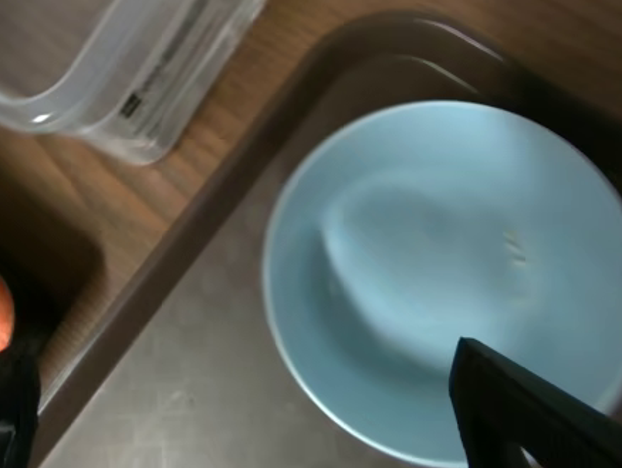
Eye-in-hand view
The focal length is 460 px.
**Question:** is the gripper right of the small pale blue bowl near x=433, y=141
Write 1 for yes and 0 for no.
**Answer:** 0

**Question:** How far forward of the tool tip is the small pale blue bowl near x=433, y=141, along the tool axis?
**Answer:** 10.2cm

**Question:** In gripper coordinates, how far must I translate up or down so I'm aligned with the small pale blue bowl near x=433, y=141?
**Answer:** 2.2cm up

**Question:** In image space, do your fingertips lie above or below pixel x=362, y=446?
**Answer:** above

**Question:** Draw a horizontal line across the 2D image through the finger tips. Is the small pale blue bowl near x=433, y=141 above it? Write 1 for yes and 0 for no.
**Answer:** 1

